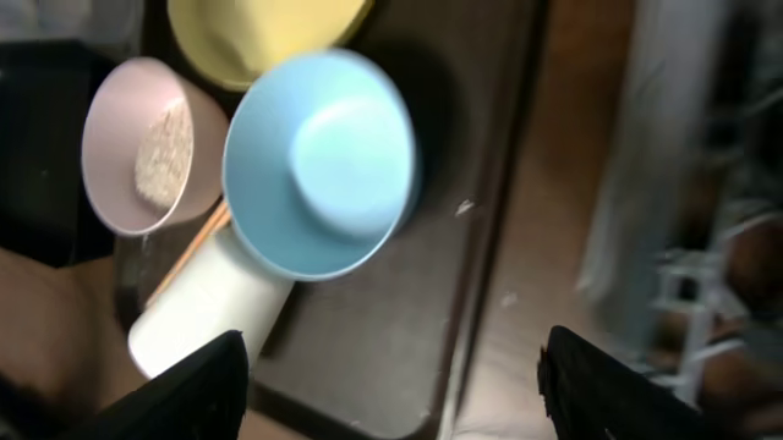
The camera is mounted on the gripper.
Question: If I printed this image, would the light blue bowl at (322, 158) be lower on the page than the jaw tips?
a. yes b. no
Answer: b

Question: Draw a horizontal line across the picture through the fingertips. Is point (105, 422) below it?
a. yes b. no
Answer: a

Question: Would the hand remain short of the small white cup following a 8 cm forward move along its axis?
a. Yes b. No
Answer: a

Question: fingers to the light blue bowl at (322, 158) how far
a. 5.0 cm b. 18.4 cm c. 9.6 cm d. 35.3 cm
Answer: b

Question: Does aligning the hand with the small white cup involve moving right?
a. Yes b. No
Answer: b

